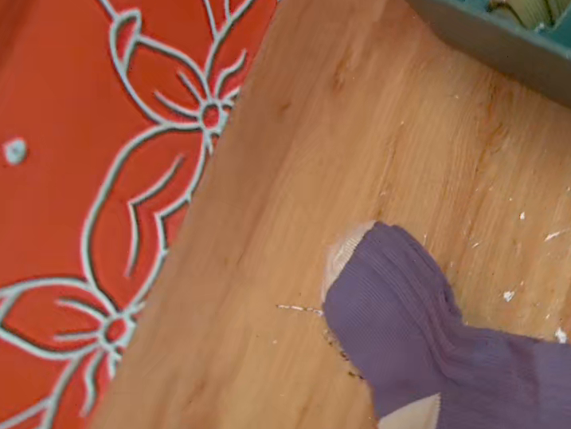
[request] For this image, determine the depth of point (380, 399).
[reply] 0.337 meters
[request] Does the camera see point (177, 369) from a shorter distance than point (157, 178)? Reply YES or NO.
[reply] YES
[request] Could you tell me how far apart point (188, 190) and point (473, 341) really are?
[reply] 0.425 meters
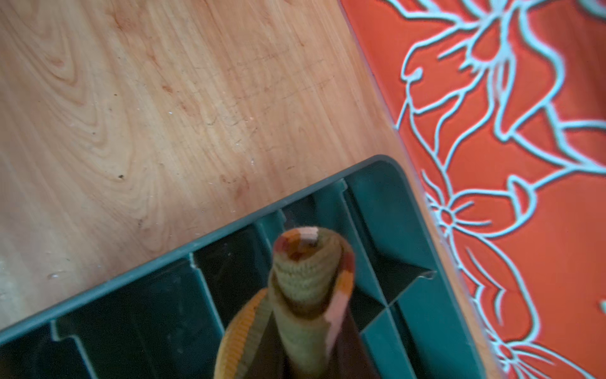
[request] For this image, determine the depth of point (157, 93).
[reply] 0.203 meters
[request] Does the camera see point (499, 217) from a shorter distance than point (488, 15)? Reply YES or NO.
[reply] NO
[request] Could you tell me how far apart point (102, 128) and point (488, 15) really are?
[reply] 0.391 meters
